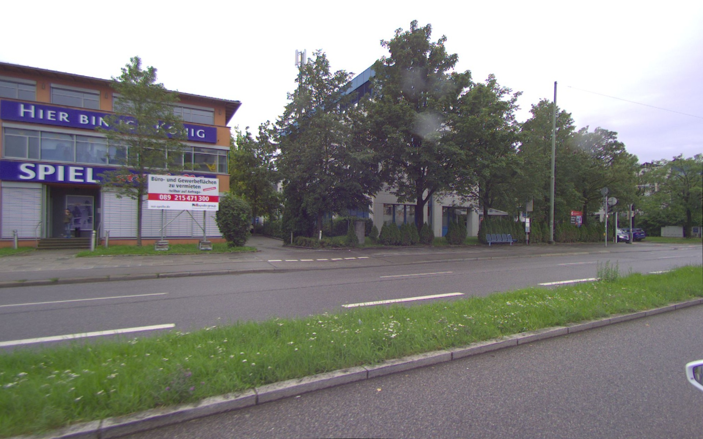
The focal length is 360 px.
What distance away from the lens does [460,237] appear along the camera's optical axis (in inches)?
954

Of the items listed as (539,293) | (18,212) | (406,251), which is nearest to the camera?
(539,293)

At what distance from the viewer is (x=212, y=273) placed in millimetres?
11863

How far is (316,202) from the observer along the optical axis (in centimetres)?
2066

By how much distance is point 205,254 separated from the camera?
15.1 metres

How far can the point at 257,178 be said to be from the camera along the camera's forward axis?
1412 inches

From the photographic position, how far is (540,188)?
29.7 meters

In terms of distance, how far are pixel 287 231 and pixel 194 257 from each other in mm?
11238

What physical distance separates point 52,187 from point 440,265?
23.7 metres

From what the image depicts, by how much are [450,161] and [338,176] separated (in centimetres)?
687

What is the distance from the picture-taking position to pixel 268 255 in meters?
15.6

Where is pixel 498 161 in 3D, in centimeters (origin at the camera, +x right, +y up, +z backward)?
(831, 338, -2079)

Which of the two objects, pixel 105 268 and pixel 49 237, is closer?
pixel 105 268

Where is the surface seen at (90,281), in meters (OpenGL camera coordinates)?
(-6.98, -1.52, -9.54)

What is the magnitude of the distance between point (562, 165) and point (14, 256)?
114ft

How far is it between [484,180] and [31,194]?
28119 millimetres

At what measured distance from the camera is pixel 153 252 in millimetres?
15163

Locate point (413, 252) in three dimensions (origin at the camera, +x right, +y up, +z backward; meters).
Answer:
(2.95, -1.48, -18.06)

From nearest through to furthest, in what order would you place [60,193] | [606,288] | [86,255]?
[606,288] < [86,255] < [60,193]

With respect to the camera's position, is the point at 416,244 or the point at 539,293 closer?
the point at 539,293

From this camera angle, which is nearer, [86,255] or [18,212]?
[86,255]

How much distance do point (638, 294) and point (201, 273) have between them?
36.6ft

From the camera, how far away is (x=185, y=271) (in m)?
11.7
